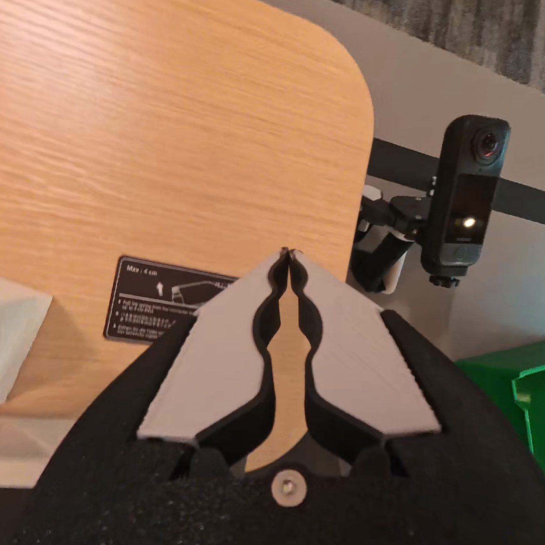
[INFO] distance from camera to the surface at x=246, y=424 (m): 0.07
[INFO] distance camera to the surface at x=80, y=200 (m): 0.15
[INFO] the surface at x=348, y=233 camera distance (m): 0.17
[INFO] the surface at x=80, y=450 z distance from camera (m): 0.06
